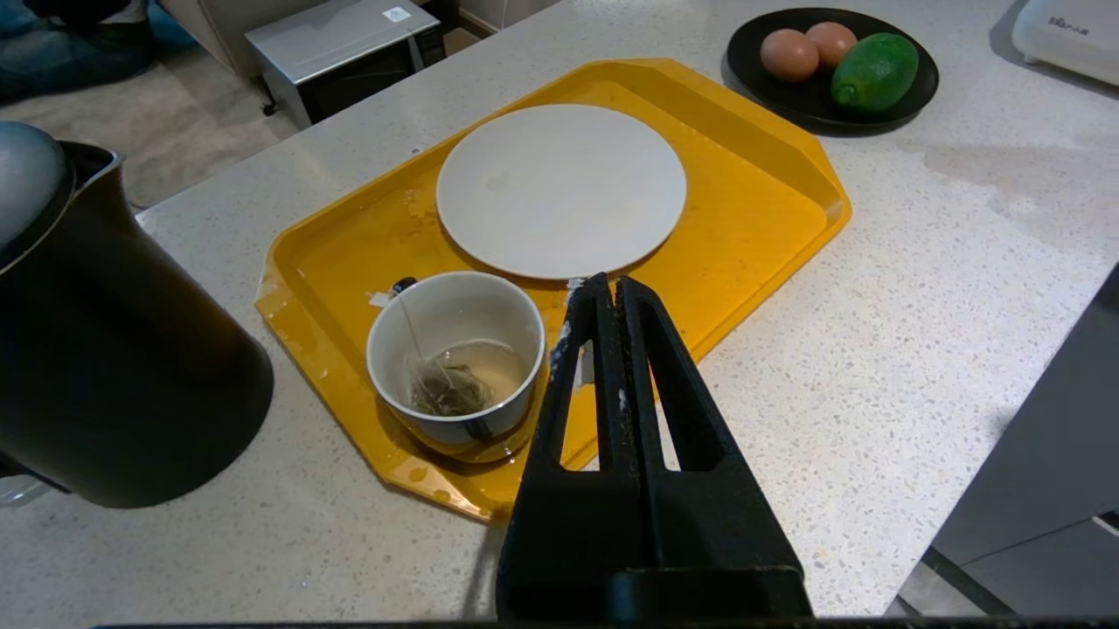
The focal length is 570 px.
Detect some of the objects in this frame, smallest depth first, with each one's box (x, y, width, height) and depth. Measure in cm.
- black kettle: [0, 121, 273, 387]; 28.7 cm
- white mug: [366, 272, 180, 190]; 32.9 cm
- tea bag: [411, 358, 82, 59]; 34.1 cm
- white plate: [436, 105, 250, 175]; 48.3 cm
- yellow tray: [256, 59, 595, 462]; 49.0 cm
- green avocado: [831, 33, 88, 81]; 49.7 cm
- black plate: [726, 8, 213, 127]; 54.1 cm
- brown egg: [760, 29, 59, 53]; 54.5 cm
- brown egg: [806, 22, 52, 49]; 54.9 cm

